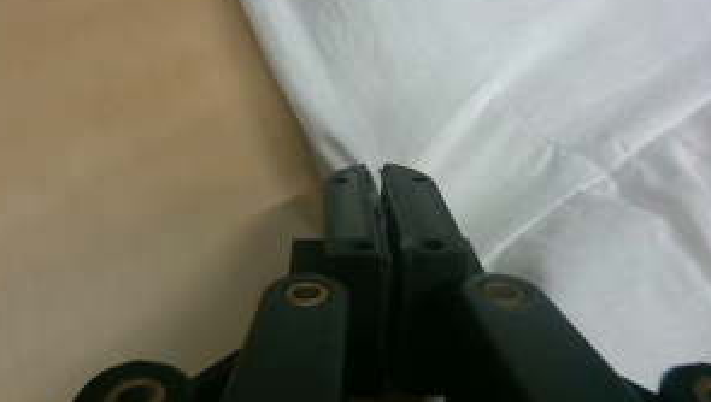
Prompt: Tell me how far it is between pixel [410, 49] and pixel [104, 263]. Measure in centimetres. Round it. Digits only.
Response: 10

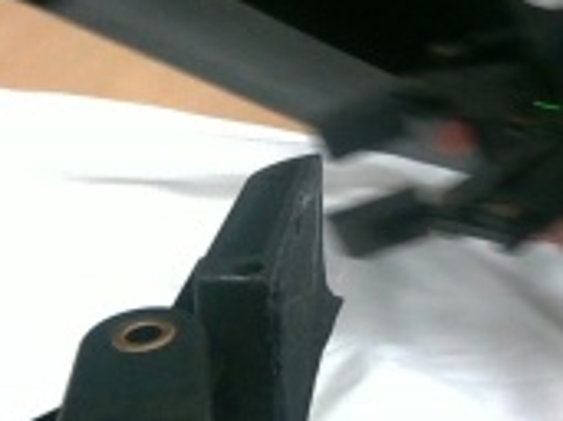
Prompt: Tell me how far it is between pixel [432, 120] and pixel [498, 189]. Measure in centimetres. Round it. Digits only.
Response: 6

